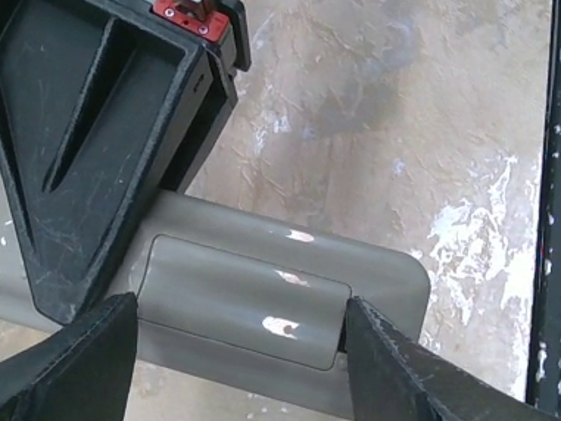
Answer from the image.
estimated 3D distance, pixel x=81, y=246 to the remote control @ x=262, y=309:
4.9 centimetres.
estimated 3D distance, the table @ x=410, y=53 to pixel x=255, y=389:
23.3 centimetres.
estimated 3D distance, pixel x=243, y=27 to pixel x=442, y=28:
20.0 centimetres.
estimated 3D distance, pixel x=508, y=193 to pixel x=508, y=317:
6.2 centimetres.
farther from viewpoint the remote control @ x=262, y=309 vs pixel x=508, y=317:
Pixel x=508, y=317.
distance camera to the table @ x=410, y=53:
32.3 centimetres.
